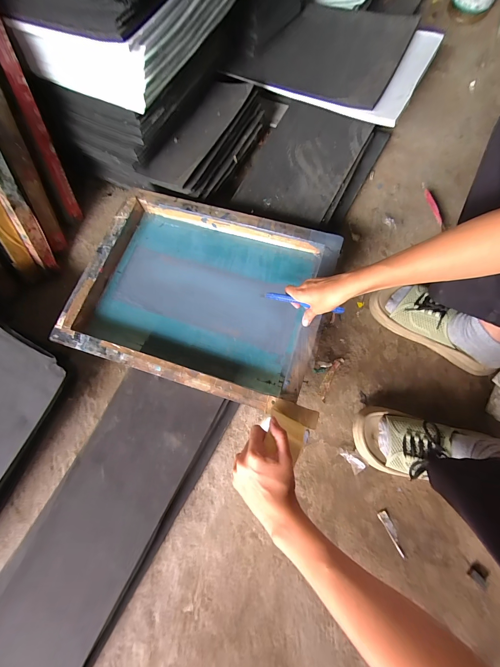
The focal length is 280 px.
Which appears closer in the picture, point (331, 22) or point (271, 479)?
point (271, 479)

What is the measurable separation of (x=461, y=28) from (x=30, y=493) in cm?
160.6

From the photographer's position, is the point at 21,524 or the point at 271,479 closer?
the point at 271,479

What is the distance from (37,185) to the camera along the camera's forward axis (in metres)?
0.58

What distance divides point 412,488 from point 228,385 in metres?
0.37

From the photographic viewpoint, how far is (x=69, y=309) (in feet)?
1.69

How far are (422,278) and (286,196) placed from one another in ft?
1.18

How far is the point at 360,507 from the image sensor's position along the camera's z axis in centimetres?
47.9

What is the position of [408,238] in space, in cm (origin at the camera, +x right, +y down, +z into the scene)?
(34.7, -20.9, 60.3)

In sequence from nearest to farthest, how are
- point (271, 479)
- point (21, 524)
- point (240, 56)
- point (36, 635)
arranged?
1. point (271, 479)
2. point (36, 635)
3. point (21, 524)
4. point (240, 56)

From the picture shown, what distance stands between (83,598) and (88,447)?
0.22m

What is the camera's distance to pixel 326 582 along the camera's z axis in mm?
260

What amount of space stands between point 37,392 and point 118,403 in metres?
0.13

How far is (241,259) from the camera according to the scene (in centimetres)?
56.6

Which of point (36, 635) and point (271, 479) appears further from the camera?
point (36, 635)

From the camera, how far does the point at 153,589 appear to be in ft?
1.55

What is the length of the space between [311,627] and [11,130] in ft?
3.29

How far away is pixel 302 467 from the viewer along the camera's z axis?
0.51m

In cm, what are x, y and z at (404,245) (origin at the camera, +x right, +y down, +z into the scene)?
(34.3, -19.6, 61.2)

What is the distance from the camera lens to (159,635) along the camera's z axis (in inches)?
17.84

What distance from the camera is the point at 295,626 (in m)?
0.45

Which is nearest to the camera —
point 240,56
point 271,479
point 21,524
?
point 271,479

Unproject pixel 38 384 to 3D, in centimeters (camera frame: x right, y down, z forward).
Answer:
(-36.6, 8.8, 47.6)
